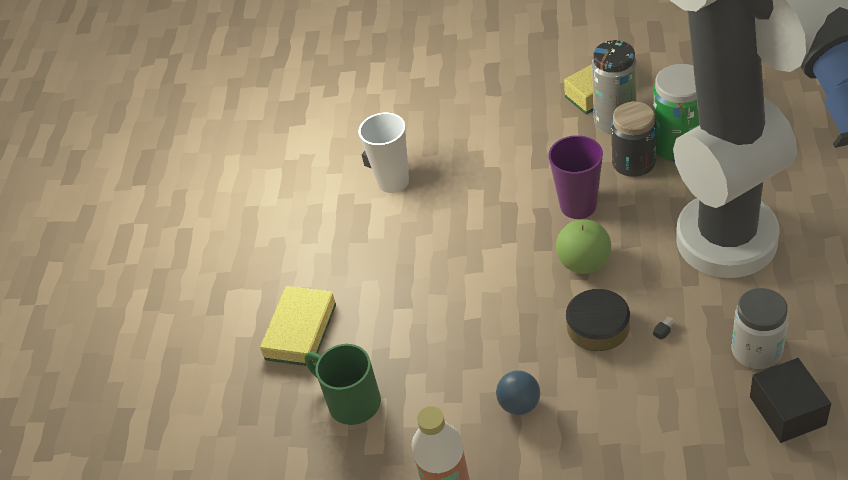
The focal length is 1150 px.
how far between point 13,0 and the jar at 633,139
In feet, please. -> 4.3
Say the depth of point 576,199. In feet, please. -> 5.5
Could you work out the distance between the cup at 576,185 and the box at 790,400 in feet? -> 1.4
distance camera the can at 598,319
In feet, please. -> 5.0
Is the box at 790,400 in front of the jar at 633,139, as seen from the camera? -> Yes
I'm trying to figure out if point 54,89 or point 274,395 is closer to the camera. Which? -> point 274,395
